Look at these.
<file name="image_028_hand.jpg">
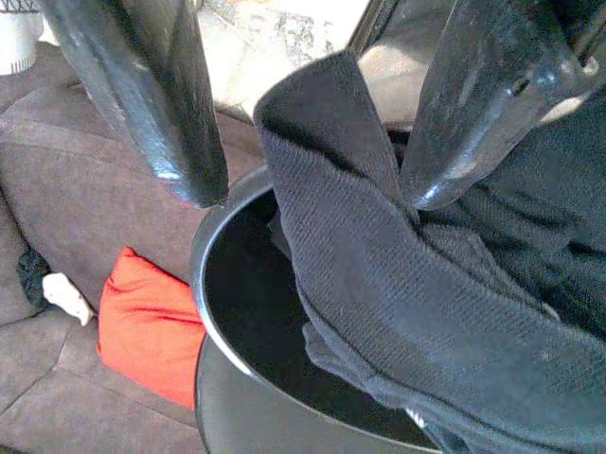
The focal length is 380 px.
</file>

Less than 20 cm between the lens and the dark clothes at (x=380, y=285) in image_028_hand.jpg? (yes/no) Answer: Yes.
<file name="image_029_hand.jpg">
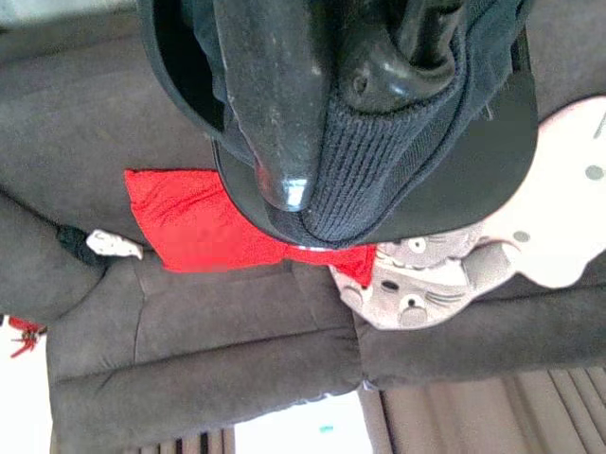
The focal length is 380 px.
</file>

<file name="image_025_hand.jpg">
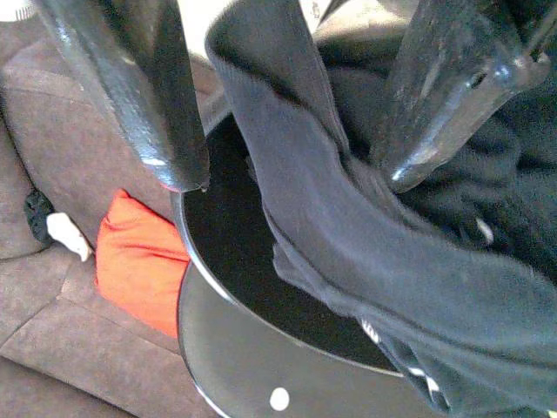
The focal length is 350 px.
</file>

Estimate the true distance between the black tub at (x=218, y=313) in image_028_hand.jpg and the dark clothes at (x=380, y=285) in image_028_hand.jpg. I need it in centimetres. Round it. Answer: Somewhere around 16 cm.
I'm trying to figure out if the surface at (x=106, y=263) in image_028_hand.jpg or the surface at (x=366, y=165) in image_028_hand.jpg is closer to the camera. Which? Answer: The nearer one is the surface at (x=366, y=165) in image_028_hand.jpg.
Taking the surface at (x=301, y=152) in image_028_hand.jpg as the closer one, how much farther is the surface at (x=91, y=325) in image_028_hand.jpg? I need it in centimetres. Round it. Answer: Roughly 80 cm farther from the camera.
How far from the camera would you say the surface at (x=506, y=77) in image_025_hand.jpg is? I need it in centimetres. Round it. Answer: 6 cm.
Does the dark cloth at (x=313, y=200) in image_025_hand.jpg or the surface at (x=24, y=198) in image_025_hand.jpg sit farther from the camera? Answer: The surface at (x=24, y=198) in image_025_hand.jpg, I'd say.
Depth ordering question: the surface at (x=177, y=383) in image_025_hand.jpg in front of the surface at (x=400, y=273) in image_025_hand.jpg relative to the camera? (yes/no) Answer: No.
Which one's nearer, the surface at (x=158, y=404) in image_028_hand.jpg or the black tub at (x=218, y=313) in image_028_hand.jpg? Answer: The black tub at (x=218, y=313) in image_028_hand.jpg.
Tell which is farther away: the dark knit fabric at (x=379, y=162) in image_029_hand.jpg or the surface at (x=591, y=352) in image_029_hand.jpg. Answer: The surface at (x=591, y=352) in image_029_hand.jpg is further away.
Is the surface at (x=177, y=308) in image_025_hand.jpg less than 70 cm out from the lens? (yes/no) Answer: Yes.
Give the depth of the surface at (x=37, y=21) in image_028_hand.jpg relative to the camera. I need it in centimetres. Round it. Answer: Roughly 55 cm.
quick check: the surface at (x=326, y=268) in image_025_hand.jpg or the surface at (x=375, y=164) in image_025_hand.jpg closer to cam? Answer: the surface at (x=375, y=164) in image_025_hand.jpg
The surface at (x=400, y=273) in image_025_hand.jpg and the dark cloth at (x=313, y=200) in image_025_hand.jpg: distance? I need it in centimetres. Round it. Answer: Approximately 4 cm.
